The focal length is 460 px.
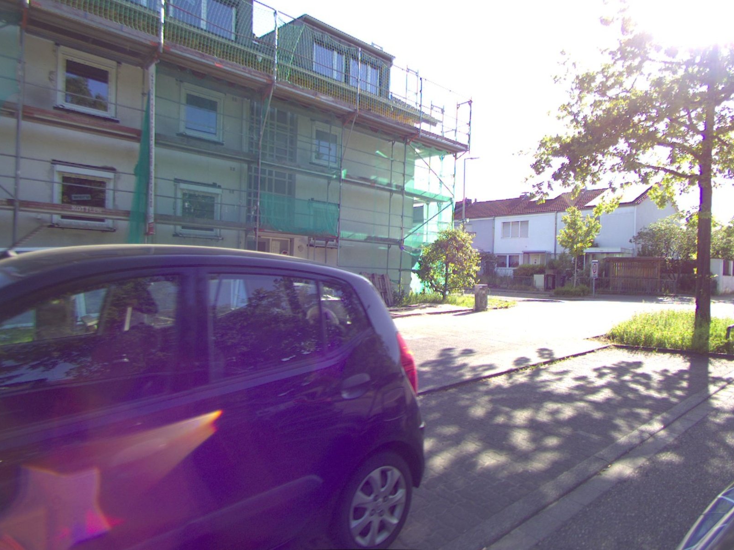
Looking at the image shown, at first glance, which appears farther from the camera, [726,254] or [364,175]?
[726,254]

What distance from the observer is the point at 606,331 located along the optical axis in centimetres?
1018

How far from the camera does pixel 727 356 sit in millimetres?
7958

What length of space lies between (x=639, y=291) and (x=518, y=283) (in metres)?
7.65

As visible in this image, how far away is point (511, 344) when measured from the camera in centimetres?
816

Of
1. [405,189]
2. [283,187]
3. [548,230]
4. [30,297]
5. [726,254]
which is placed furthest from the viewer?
[548,230]

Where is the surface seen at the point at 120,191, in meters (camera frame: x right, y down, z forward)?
(-6.48, -2.12, 11.97)

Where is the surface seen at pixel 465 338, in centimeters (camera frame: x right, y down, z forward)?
(188, 116, 866)

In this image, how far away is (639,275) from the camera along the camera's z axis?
1084 inches

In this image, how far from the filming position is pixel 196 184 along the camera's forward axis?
13.0 metres

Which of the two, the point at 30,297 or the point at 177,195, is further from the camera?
the point at 177,195

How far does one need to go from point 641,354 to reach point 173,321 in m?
7.84

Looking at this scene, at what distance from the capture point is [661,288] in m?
27.2

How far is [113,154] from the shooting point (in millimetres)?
11845

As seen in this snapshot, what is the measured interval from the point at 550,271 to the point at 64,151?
2812 cm

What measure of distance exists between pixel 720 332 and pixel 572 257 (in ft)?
85.4

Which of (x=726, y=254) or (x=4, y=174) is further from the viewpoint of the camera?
(x=726, y=254)

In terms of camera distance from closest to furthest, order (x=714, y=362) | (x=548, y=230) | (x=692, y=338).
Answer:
(x=714, y=362)
(x=692, y=338)
(x=548, y=230)

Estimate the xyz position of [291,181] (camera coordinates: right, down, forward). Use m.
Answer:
(-2.33, -2.81, 14.14)

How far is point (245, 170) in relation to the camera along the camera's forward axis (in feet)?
46.5

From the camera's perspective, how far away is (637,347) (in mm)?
8489

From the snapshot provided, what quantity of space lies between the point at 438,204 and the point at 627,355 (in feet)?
38.7

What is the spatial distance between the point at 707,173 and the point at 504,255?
31.4m
